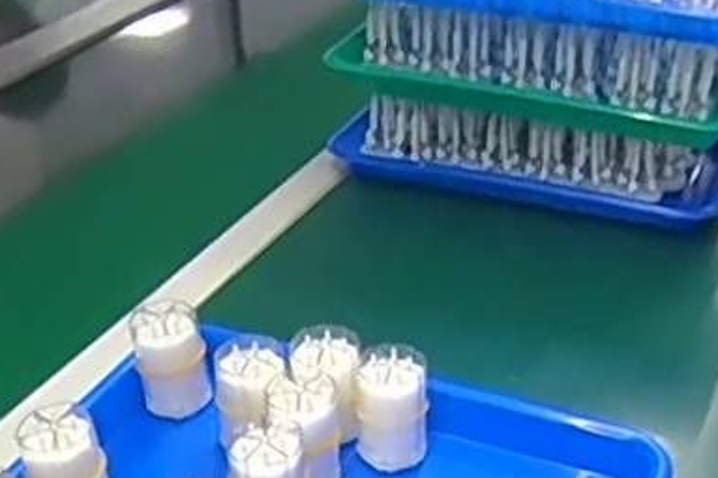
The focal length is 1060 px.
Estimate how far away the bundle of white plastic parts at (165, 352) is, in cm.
63.0
